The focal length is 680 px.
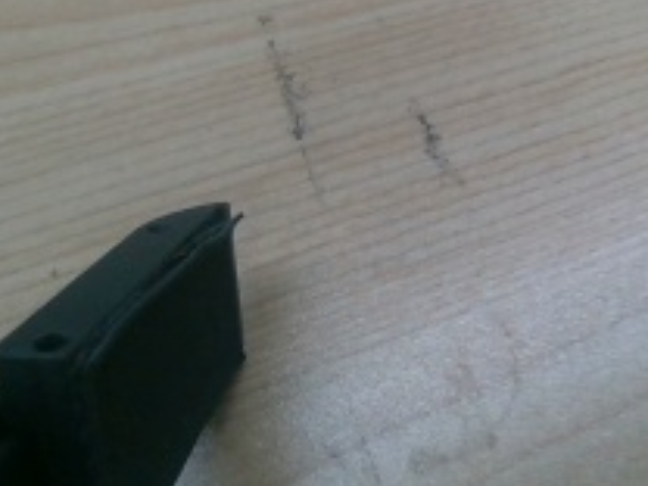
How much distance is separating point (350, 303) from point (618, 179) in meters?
0.049

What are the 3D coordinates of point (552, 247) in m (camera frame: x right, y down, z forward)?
(0.036, 0.001, 0.104)

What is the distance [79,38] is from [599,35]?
98 mm

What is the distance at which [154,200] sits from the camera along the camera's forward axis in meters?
0.119

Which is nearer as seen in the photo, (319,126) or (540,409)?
(540,409)

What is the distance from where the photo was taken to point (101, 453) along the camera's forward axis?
66mm

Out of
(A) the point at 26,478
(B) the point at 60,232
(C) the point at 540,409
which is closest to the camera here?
(A) the point at 26,478

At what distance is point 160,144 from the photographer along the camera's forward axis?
123mm

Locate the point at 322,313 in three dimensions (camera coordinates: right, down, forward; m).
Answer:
(0.000, 0.011, 0.106)

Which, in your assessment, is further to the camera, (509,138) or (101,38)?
(101,38)

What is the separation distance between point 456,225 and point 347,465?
0.040m

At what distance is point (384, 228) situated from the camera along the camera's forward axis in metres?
0.110

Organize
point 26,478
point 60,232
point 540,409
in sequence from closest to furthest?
point 26,478 → point 540,409 → point 60,232

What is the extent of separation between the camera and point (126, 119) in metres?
0.126

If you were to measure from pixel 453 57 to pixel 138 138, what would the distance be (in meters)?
0.058

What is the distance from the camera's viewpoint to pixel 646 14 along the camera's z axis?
0.118 meters

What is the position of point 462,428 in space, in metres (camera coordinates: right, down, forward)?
(0.020, 0.026, 0.096)

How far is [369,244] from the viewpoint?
0.358 ft

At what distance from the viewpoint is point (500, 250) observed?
0.105 meters

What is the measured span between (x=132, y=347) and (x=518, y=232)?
62 mm

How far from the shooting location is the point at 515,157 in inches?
4.37

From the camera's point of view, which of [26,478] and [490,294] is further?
[490,294]

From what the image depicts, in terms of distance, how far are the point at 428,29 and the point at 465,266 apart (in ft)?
0.159
